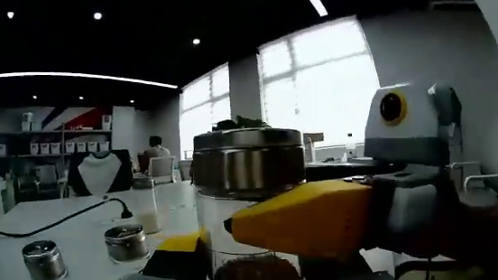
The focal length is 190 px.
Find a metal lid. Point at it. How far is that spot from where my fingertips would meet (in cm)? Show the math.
Where the fingertips would meet: pixel (253, 223), depth: about 12.4 cm
Metal lid: pixel (245, 137), depth: about 7.2 cm
Ahead = object depth - fingertip depth = 7.2 - 12.4 = -5.2 cm
Right of the fingertips: about -0.2 cm
Down from the fingertips: about -5.5 cm
Straight-line distance = sqrt(ahead^2 + right^2 + down^2) = sqrt((-5.2)^2 + (-0.2)^2 + (-5.5)^2) = 7.6 cm
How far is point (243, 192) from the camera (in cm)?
7.1
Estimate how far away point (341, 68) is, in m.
2.15
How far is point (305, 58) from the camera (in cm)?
243.7
